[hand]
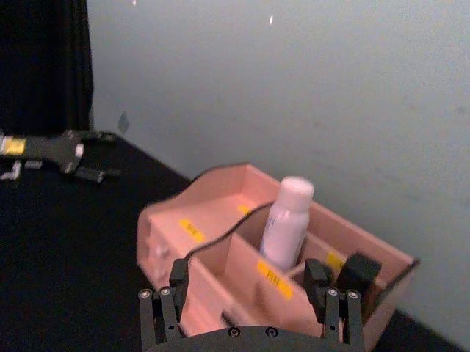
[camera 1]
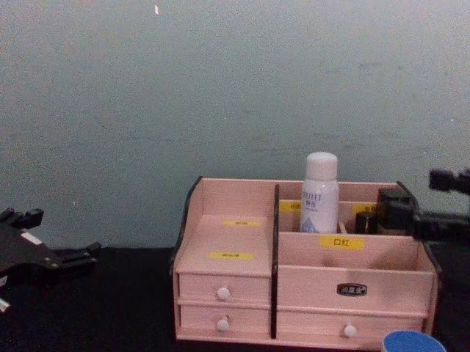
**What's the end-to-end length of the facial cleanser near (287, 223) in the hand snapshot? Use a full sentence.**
The estimate for the length of the facial cleanser near (287, 223) in the hand snapshot is 0.100 meters.

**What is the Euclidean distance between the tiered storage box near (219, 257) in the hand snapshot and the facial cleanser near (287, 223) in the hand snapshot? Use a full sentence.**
A string stretched from the tiered storage box near (219, 257) in the hand snapshot to the facial cleanser near (287, 223) in the hand snapshot would measure 0.103 meters.

